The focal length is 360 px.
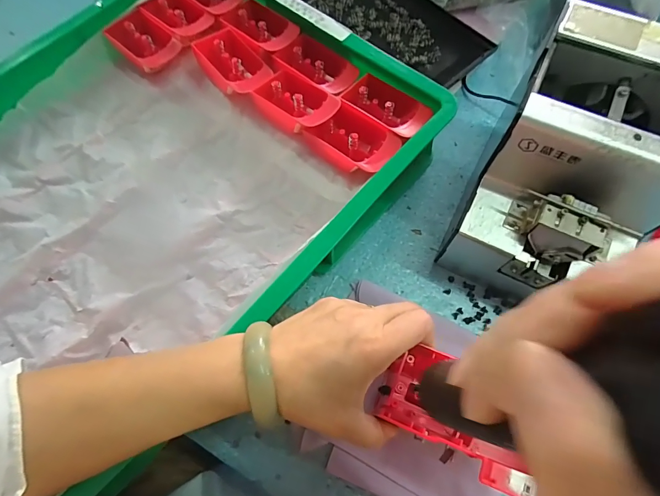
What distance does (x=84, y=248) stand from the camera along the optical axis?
324mm

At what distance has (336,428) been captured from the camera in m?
0.208

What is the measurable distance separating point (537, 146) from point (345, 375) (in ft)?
0.661

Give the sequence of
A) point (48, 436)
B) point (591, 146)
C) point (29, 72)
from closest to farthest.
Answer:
point (48, 436), point (591, 146), point (29, 72)

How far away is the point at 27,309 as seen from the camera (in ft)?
0.994

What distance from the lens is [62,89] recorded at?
37.9 centimetres

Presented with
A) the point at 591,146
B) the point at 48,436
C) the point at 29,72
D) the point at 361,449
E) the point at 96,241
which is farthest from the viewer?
the point at 29,72

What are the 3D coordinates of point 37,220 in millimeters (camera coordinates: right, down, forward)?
(-273, -25, 334)

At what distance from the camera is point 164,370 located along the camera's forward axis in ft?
0.670

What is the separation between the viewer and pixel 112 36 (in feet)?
1.241

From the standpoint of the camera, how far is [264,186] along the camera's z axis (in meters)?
0.342

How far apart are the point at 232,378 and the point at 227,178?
207mm

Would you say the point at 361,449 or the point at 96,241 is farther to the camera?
the point at 96,241

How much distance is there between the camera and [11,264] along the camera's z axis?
1.039 feet

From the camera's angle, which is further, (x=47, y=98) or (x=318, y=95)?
(x=47, y=98)

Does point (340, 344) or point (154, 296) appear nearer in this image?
point (340, 344)

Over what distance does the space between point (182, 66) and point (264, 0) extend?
112mm

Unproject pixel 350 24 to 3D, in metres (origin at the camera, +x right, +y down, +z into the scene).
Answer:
(0.025, -0.277, 0.463)

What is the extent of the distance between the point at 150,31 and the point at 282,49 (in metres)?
0.145

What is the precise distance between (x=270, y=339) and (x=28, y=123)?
1.207ft

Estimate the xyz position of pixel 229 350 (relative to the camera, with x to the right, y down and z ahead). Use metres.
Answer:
(-0.061, 0.062, 0.212)

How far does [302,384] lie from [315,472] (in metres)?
0.130

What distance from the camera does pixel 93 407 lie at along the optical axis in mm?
195
